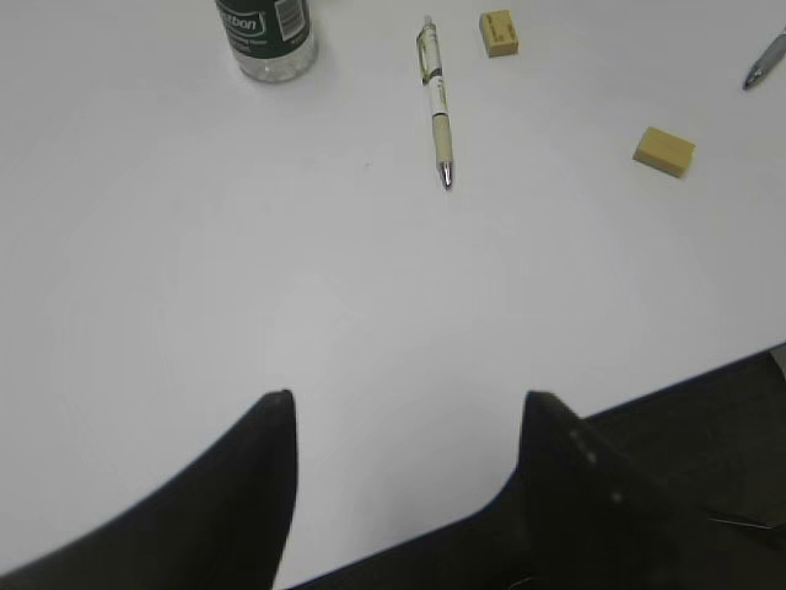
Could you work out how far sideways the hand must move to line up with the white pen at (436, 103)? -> Right 2.5 cm.
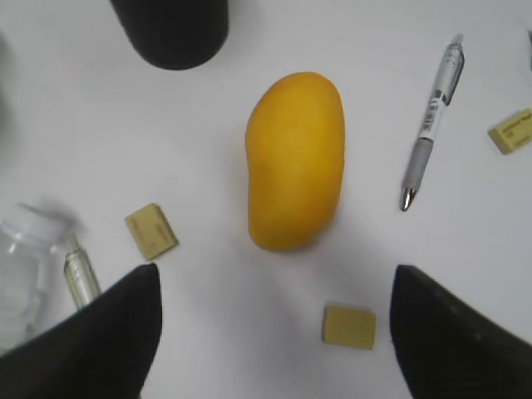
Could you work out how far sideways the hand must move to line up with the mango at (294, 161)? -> Right 1.3 cm.
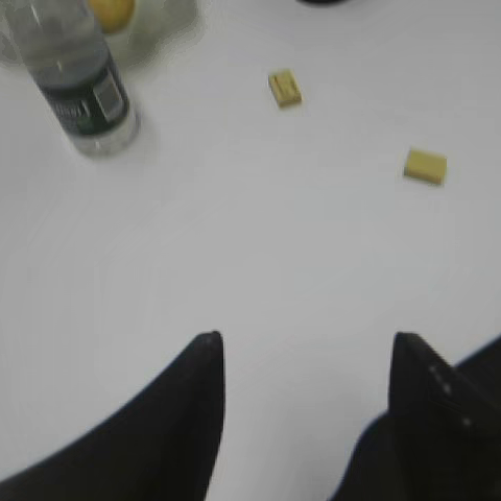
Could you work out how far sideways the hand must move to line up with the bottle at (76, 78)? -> Left 15.9 cm.
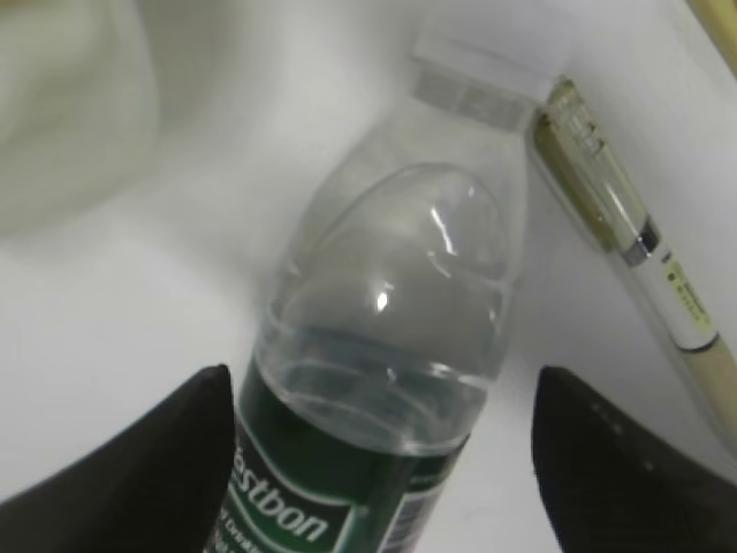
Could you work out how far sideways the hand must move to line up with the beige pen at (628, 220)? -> Right 6.7 cm.
